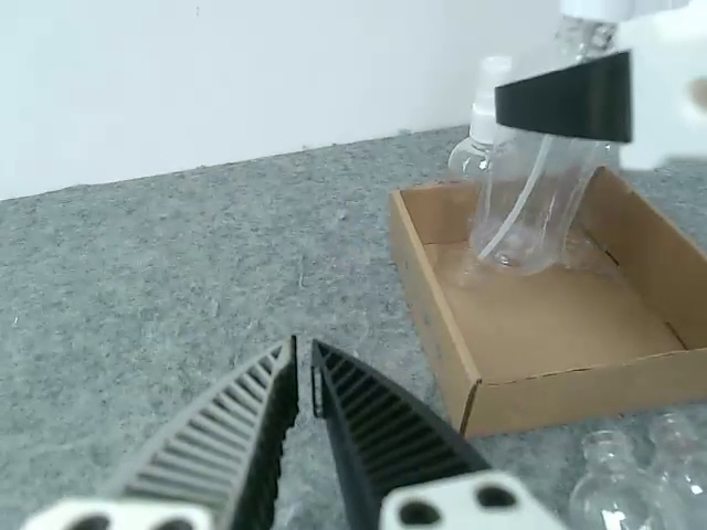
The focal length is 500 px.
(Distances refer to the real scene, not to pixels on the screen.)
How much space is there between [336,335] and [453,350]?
0.091 meters

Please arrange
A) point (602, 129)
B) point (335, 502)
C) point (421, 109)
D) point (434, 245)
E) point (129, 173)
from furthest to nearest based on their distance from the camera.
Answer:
point (421, 109) > point (129, 173) > point (434, 245) > point (335, 502) > point (602, 129)

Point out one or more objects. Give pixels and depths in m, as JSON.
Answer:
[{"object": "held bottle", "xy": [528, 209], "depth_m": 0.229}, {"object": "white wall", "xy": [221, 67], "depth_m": 0.409}, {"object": "box", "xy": [435, 299], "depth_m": 0.253}]

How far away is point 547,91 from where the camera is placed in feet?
0.510

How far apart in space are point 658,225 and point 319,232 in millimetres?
223

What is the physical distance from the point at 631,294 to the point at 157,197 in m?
0.366

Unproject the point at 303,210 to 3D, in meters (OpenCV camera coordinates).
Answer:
(-0.039, -0.046, 0.403)

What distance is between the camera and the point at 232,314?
32.1cm

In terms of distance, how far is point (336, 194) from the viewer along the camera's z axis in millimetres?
417

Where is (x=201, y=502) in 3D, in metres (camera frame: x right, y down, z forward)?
(-0.023, 0.036, 0.077)

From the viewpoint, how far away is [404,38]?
43.4 cm

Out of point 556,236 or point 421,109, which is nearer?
point 556,236

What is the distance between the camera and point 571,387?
0.753 feet

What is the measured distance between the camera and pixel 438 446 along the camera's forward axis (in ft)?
0.300

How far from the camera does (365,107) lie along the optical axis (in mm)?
467

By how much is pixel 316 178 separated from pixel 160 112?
14.0 centimetres

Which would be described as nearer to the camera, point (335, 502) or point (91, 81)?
point (335, 502)

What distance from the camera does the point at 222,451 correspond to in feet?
0.290
